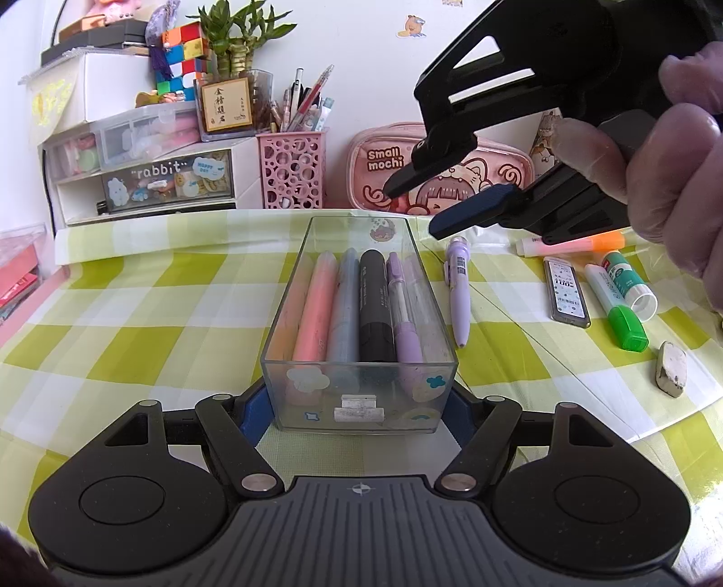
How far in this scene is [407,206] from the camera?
0.357m

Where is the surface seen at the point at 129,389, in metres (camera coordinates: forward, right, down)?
(0.152, -0.129, 0.047)

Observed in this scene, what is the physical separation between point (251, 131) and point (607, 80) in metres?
0.340

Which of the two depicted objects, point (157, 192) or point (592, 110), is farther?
point (157, 192)

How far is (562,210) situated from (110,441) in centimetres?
19.9

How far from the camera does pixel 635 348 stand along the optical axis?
0.183 m

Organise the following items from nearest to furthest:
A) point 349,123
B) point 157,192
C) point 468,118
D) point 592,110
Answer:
point 592,110 → point 468,118 → point 157,192 → point 349,123

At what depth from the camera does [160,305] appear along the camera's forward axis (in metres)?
0.223

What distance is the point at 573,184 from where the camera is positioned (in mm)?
125

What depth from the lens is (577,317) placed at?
213 mm

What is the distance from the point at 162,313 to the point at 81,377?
0.079 metres

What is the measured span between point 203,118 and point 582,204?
0.366m

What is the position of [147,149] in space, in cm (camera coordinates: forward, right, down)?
(24.0, -19.6, -14.3)

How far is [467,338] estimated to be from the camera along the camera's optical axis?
200 mm

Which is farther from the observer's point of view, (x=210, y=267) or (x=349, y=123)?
(x=349, y=123)

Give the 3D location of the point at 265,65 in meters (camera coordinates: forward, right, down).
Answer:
(0.331, -0.120, -0.299)

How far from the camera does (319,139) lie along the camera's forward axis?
33.2 centimetres

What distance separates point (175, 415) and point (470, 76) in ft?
0.506

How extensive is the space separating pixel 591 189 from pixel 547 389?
0.108 m

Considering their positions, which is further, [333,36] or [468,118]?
[333,36]

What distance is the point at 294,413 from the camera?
0.429ft

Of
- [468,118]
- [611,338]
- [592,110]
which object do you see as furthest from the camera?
[611,338]

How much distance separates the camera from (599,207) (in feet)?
0.416
